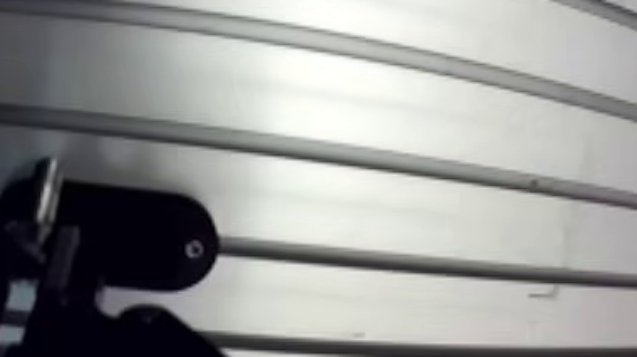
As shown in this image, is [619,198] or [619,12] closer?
[619,12]

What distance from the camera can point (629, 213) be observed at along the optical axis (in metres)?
0.306

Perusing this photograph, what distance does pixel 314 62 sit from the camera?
26.4 cm

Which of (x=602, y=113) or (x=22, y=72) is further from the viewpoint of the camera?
(x=602, y=113)

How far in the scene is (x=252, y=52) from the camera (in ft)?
0.844

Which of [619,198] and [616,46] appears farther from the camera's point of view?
[619,198]

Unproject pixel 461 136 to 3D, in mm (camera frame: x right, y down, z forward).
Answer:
(65, -19, 286)

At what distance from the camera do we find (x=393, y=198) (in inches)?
11.18

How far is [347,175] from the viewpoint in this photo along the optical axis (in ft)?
0.909

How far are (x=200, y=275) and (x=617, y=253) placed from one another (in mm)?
214

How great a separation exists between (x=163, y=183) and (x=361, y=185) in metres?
0.084

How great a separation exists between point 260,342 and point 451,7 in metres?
0.199

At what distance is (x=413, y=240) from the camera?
0.946ft

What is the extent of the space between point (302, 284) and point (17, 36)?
0.160m

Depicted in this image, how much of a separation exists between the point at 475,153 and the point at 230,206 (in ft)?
0.370

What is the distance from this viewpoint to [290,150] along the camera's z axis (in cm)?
26.9

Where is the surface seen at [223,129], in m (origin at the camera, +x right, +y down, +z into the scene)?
(-0.038, -0.020, 0.260)

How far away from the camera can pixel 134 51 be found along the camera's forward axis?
0.245m

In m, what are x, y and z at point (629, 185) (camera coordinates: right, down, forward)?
(0.159, 0.004, 0.301)

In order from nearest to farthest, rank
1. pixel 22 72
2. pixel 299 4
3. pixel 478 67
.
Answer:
pixel 22 72 → pixel 299 4 → pixel 478 67

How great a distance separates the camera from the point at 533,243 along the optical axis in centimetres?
30.3

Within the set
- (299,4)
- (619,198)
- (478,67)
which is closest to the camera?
(299,4)

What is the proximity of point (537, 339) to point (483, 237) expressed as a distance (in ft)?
0.643
